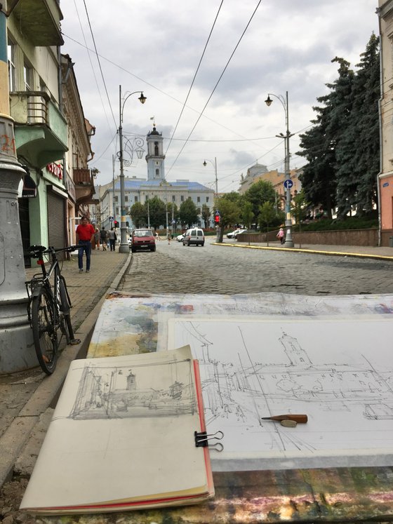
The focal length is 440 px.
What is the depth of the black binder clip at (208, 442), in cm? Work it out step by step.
Opposite edges: (194, 437), (223, 437)
Actual span ≈ 13.8 cm
Span in pixels = 223 - 194 = 29 px
Distance = focal length · actual span / span in pixels = 440 · 13.8 / 29 = 209.4 cm
